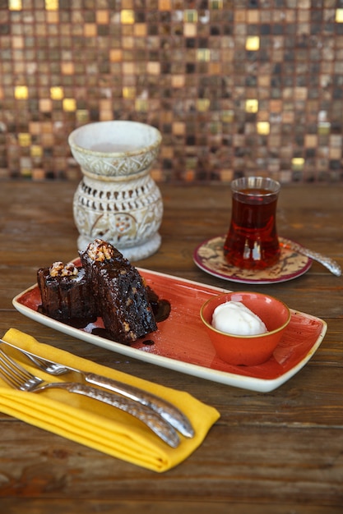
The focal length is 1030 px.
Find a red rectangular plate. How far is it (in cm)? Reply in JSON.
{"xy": [193, 337], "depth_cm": 91.6}
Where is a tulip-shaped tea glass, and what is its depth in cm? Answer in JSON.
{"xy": [252, 224], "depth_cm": 103.2}
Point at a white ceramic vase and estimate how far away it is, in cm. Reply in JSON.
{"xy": [118, 186], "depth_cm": 105.3}
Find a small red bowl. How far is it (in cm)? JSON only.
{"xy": [247, 343], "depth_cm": 84.4}
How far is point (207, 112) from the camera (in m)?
1.280
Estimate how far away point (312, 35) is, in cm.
123.9
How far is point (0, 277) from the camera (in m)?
1.044
